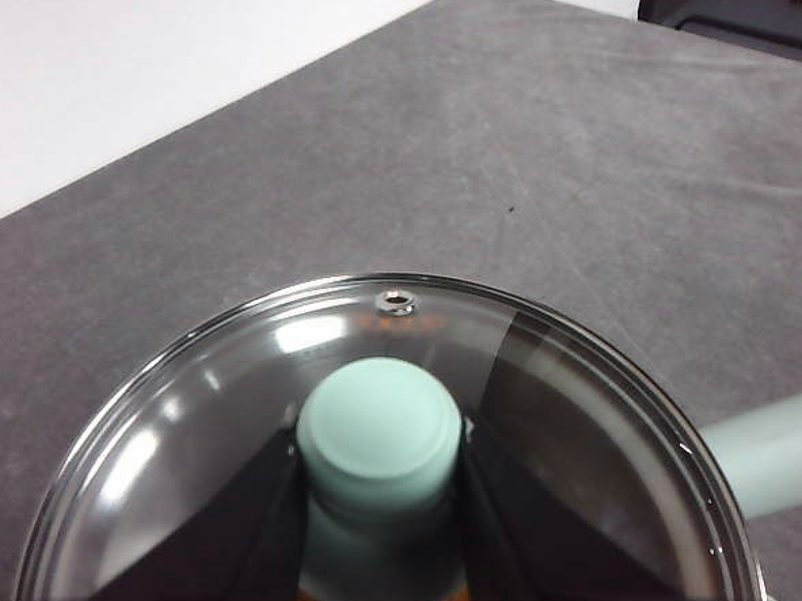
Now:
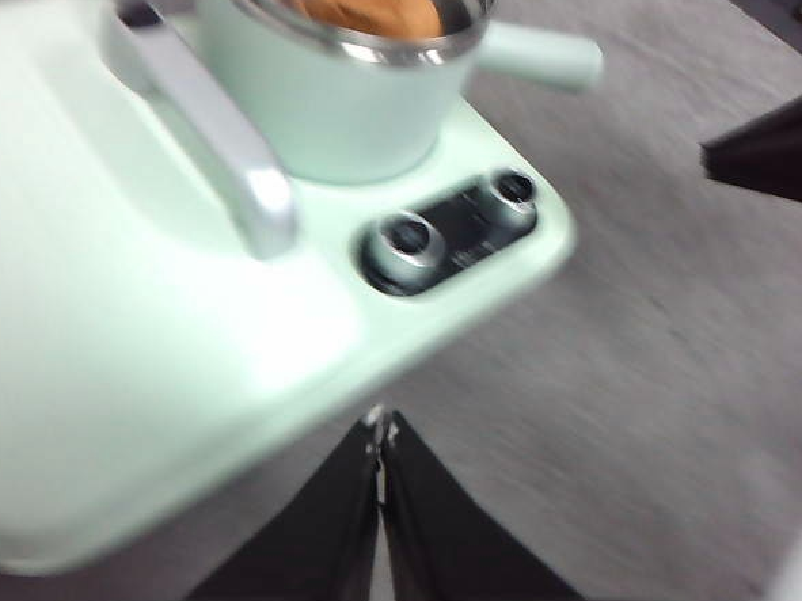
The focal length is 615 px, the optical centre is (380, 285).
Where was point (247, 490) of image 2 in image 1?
out of view
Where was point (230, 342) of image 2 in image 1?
out of view
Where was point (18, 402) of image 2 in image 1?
out of view
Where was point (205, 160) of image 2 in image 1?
out of view
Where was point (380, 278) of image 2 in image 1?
out of view
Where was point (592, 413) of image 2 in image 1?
out of view
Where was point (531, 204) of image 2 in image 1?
out of view
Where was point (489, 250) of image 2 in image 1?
out of view
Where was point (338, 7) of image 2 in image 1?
out of view
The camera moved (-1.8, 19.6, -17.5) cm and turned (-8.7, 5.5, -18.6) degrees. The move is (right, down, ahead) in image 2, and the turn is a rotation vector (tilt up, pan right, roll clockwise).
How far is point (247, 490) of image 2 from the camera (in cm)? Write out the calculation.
Match in image 1: out of view, so can't triangulate
Depth ≈ 29.9 cm
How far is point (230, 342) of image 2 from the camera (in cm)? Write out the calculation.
Match in image 1: out of view, so can't triangulate
Depth ≈ 24.4 cm
